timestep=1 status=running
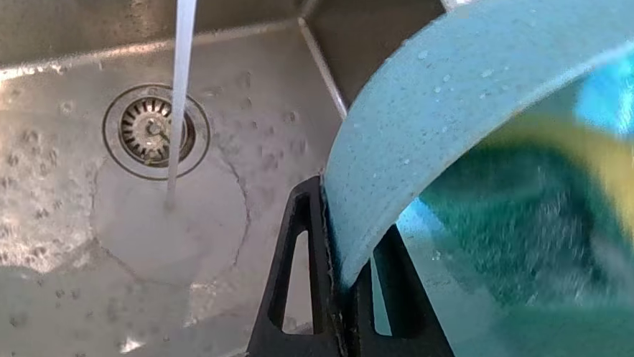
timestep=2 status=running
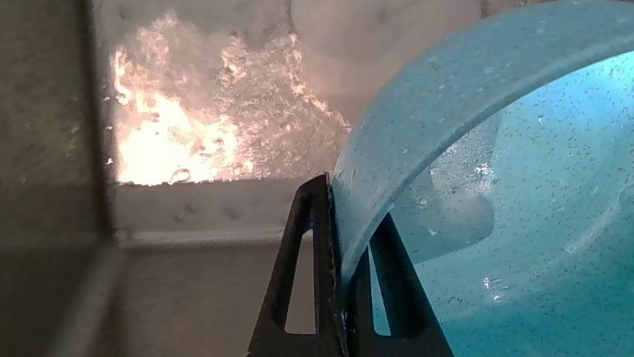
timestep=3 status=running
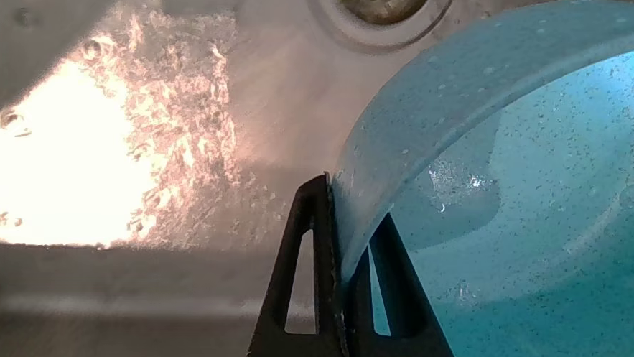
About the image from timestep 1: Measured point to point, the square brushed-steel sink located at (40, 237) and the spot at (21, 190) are 54 mm apart.
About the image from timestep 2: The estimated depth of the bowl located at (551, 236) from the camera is 175 mm.
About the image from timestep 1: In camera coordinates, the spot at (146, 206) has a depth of 491 mm.
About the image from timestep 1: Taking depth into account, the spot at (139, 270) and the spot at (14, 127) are 200 mm apart.
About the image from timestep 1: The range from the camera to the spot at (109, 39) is 521 mm.
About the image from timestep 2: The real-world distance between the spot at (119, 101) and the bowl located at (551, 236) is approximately 291 mm.
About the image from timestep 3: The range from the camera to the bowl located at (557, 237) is 179 mm.
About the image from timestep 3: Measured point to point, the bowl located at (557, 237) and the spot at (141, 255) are 250 mm apart.
